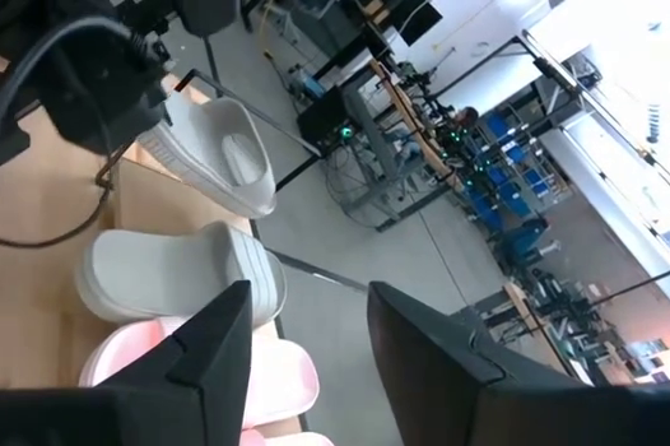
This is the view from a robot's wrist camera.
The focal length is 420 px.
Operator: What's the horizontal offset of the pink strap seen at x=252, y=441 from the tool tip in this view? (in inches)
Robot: 1.2 in left or so.
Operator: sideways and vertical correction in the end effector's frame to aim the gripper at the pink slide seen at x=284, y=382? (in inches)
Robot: The gripper should go 0.3 in left and 8.9 in down.
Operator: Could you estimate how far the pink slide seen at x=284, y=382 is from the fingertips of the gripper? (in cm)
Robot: 31.8 cm in a straight line.
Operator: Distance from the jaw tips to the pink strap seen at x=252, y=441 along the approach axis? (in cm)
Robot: 13.1 cm along the approach axis.
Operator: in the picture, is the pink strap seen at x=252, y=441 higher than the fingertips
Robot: No.
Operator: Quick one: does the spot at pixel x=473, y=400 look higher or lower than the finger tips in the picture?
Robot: The spot at pixel x=473, y=400 is lower in the picture.
